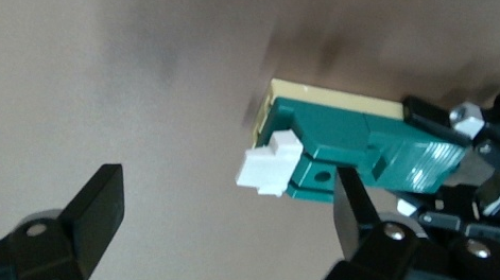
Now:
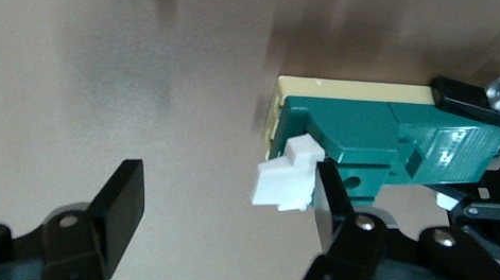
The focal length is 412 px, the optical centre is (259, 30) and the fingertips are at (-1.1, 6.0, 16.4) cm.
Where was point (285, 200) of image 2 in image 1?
[264, 185]
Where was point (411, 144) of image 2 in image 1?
[378, 151]
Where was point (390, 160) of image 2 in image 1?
[357, 162]
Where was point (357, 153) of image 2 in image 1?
[330, 152]
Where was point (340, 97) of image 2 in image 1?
[323, 103]
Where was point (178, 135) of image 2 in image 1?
[178, 120]
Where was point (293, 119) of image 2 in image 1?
[280, 117]
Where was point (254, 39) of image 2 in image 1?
[255, 44]
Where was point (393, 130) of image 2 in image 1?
[364, 137]
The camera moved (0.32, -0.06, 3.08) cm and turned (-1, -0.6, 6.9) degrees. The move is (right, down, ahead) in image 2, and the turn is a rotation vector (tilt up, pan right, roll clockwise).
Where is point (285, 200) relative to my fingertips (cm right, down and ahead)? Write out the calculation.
In image 1: (264, 185)
Lens distortion: small
With the camera's turn undone = (264, 185) rotated by (1, 0.6, -6.9) degrees = (286, 175)
Shift in y = 175 − 200 = -25 px
Pixels from centre = 175 − 30 = 145 px
Depth = (focal length × move down − pixels from centre × move ahead) / shift = (412 × (-0.06) − 145 × 3.08) / (-25) = (-24.72 − 446.6) / (-25) = -471.32 / (-25) = 18.9 cm
Right of the camera = (x − centre x) × depth / focal length = (285 − 259) × 18.9 / 412 = 1.2 cm
Down from the camera = (y − centre y) × depth / focal length = (200 − 30) × 18.9 / 412 = 7.8 cm
From the fingertips = (right, down, depth) − fingertips = (1.2, 7.8, 18.9) − (-1.1, 6.0, 16.4) = (2.3, 1.8, 2.5) cm
Would the fingertips close on that exact spot? no
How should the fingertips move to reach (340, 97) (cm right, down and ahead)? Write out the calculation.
In image 1: (323, 103)
Lens distortion: small, but the shift is too small to rely on once the turn is undone
Estimated depth ≈ 19.7 cm
Right of the camera = (x − centre x) × depth / focal length = (340 − 259) × 19.7 / 412 = 3.9 cm
Down from the camera = (y − centre y) × depth / focal length = (97 − 30) × 19.7 / 412 = 3.2 cm
From the fingertips = (right, down, depth) − fingertips = (3.9, 3.2, 19.7) − (-1.1, 6.0, 16.4) = (5.0, -2.8, 3.3) cm
Would the fingertips close on that exact spot? no
